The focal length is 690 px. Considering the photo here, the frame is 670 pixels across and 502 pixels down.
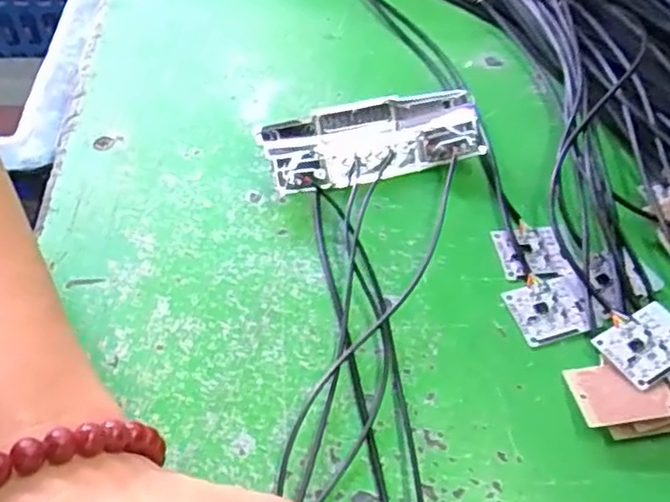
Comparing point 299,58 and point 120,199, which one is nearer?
point 120,199

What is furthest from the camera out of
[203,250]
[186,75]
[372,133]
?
[186,75]

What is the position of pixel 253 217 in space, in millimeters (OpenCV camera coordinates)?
(-35, -14, 294)

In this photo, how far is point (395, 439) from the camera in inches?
9.19

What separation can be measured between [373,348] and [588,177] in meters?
0.126

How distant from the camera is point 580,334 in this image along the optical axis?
0.261 meters

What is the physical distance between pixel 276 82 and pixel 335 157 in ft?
0.252

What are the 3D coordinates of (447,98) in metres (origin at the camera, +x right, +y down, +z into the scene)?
(0.052, -0.070, 0.316)

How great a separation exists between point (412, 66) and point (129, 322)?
0.663 feet

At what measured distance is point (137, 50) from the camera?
14.43 inches

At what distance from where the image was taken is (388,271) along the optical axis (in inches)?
10.93

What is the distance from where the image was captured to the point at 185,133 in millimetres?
326

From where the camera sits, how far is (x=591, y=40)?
0.377 metres

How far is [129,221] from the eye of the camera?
0.951ft

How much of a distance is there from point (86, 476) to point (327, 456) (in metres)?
0.085

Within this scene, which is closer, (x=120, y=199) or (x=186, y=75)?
(x=120, y=199)

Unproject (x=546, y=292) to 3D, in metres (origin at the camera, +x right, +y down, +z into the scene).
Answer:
(0.083, 0.016, 0.271)

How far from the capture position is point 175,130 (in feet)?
1.069

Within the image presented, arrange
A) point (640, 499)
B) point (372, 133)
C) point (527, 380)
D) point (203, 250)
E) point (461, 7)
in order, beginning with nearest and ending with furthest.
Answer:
point (640, 499), point (527, 380), point (203, 250), point (372, 133), point (461, 7)

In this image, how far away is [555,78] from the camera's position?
35.8 cm

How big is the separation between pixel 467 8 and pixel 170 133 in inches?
7.35

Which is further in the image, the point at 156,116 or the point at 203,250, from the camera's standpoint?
the point at 156,116

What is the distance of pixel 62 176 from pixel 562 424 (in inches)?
9.07
